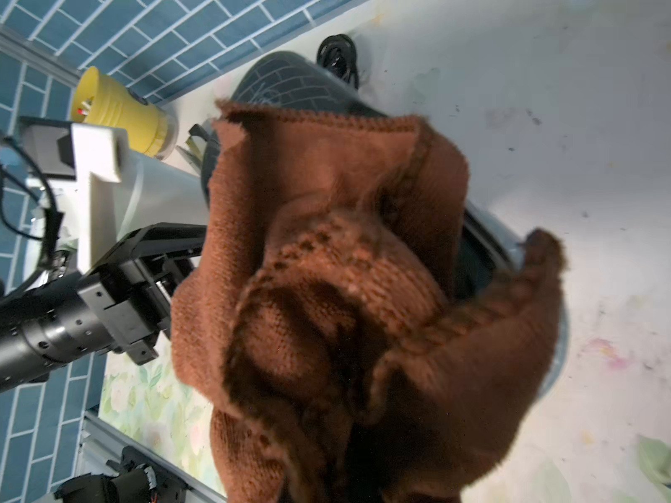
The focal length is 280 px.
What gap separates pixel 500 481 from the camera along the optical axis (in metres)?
0.265

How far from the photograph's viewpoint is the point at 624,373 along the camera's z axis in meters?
0.244

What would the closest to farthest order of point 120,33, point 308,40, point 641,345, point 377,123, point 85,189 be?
point 377,123 < point 85,189 < point 641,345 < point 308,40 < point 120,33

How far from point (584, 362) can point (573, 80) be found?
0.252 meters

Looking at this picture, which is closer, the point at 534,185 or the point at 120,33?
the point at 534,185

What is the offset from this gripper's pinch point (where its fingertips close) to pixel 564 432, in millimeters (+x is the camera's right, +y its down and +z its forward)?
(204, 94, 160)

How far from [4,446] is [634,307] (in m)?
1.005

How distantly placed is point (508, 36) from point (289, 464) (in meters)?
0.434

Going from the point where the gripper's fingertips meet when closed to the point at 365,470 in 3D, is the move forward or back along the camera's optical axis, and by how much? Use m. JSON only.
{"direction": "back", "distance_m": 0.024}

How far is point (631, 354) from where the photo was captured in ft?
0.800

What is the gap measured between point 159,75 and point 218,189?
77.3cm

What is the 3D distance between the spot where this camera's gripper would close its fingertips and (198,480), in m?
0.505

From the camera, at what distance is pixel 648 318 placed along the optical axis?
243 mm

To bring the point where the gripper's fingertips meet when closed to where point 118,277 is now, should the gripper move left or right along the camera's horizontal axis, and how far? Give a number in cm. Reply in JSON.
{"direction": "left", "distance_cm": 13.1}

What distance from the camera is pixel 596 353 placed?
253 millimetres

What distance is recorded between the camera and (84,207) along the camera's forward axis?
0.536 feet

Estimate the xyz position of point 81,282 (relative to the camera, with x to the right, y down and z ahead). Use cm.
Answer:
(-14.9, 1.7, 15.7)

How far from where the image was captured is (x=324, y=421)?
0.075 meters

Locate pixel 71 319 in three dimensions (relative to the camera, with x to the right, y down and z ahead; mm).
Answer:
(-171, 41, 172)

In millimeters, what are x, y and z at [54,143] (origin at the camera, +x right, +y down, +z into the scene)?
(-162, -58, 156)

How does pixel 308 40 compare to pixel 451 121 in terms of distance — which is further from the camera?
pixel 308 40

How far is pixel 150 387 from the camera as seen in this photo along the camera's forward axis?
0.538 meters

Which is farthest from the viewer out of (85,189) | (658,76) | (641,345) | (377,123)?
(658,76)

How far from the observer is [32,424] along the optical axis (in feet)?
1.822

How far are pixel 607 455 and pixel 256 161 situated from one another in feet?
1.126

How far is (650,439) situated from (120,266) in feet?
1.331

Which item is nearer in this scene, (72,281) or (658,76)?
(72,281)
